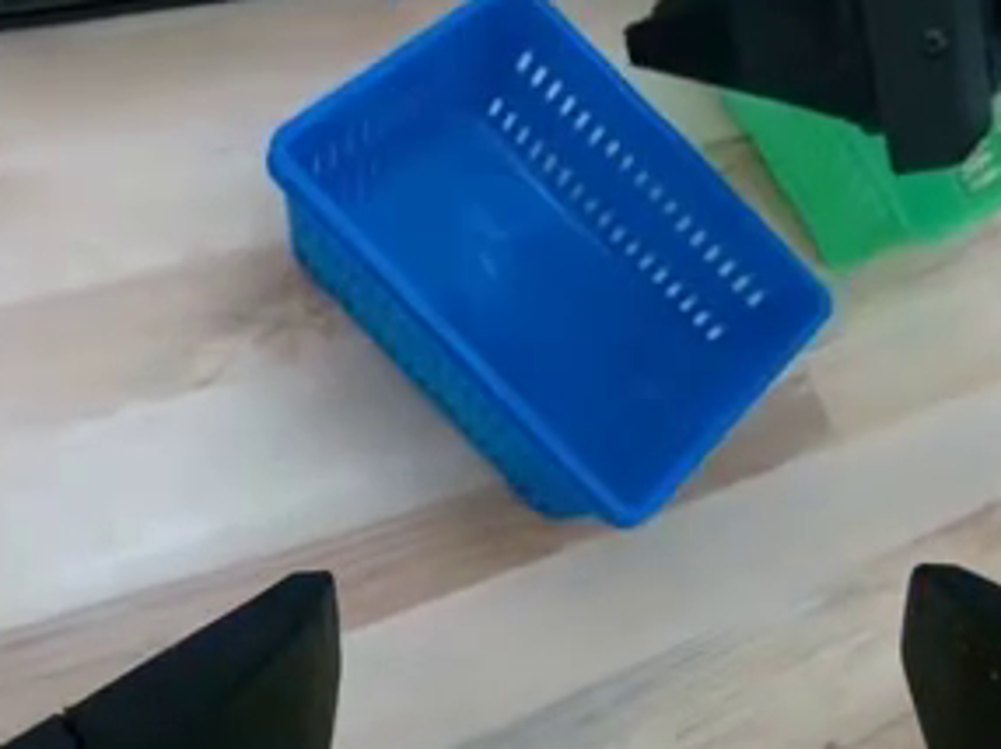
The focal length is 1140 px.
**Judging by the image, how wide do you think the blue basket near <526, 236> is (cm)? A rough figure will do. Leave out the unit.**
16

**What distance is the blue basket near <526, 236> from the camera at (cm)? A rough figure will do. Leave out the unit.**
42

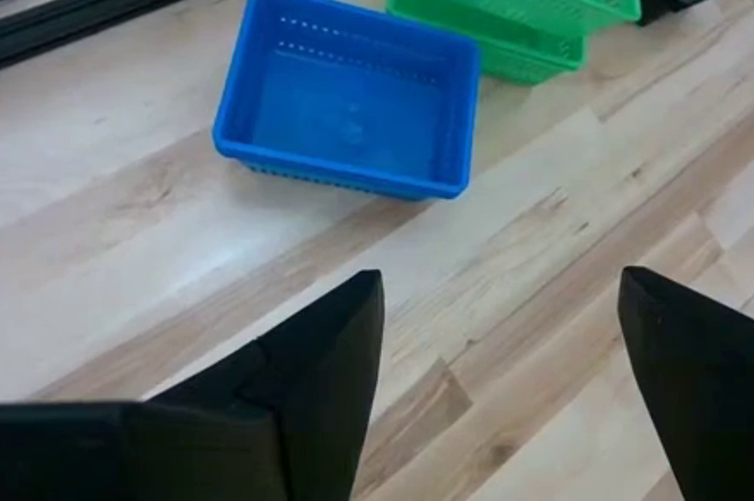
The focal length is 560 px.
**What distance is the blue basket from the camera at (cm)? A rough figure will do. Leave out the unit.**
41

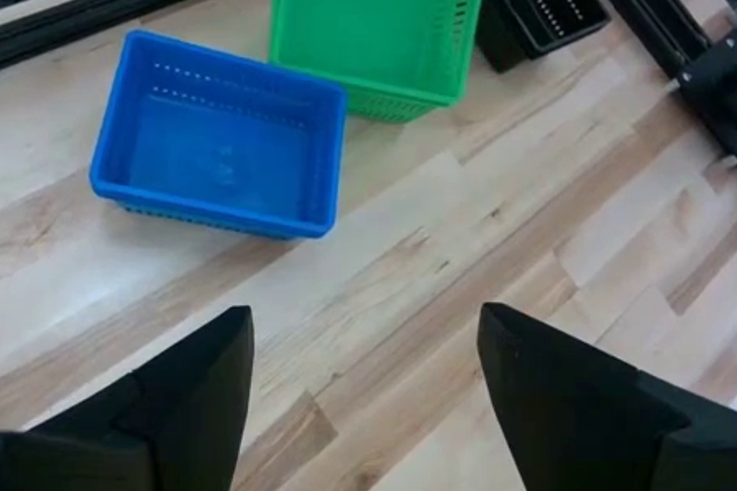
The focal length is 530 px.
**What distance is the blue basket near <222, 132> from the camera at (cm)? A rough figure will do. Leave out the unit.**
41

